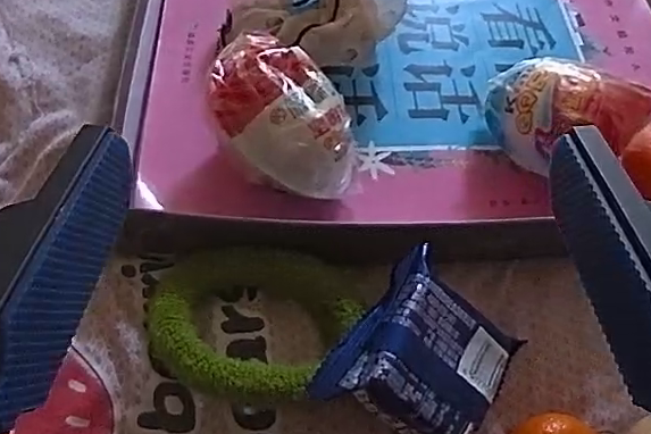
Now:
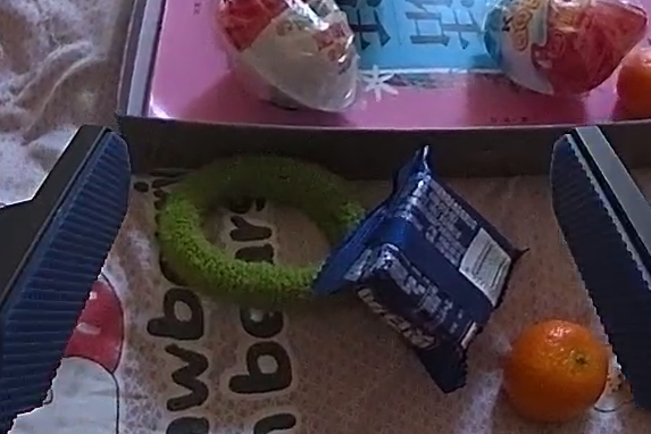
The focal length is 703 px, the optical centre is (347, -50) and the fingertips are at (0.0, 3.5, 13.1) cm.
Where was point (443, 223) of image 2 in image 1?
[442, 326]
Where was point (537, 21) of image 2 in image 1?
[542, 104]
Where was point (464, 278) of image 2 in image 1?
[461, 379]
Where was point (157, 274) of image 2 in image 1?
[146, 368]
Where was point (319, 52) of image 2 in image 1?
[314, 141]
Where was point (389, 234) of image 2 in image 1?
[386, 340]
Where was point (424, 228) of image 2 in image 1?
[422, 333]
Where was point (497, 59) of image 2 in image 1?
[498, 137]
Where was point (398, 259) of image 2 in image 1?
[395, 368]
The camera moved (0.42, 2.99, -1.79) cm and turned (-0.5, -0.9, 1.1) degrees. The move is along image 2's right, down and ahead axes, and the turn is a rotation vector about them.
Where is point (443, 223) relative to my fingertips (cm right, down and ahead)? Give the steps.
In image 1: (442, 326)
Lens distortion: too large to triangulate
Depth ≈ 23.4 cm
Right of the camera ≈ 3.4 cm
Down from the camera ≈ 9.7 cm
From the fingertips = (right, down, depth) - fingertips = (3.4, 9.7, 23.4) - (0.0, 3.5, 13.1) = (3.4, 6.2, 10.3) cm
Between the fingers? no
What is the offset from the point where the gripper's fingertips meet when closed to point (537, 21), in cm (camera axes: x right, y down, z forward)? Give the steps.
In image 1: (542, 104)
Lens distortion: too large to triangulate
Depth ≈ 29.9 cm
Right of the camera ≈ 8.4 cm
Down from the camera ≈ 3.1 cm
From the fingertips = (right, down, depth) - fingertips = (8.4, 3.1, 29.9) - (0.0, 3.5, 13.1) = (8.4, -0.4, 16.8) cm
Between the fingers? no
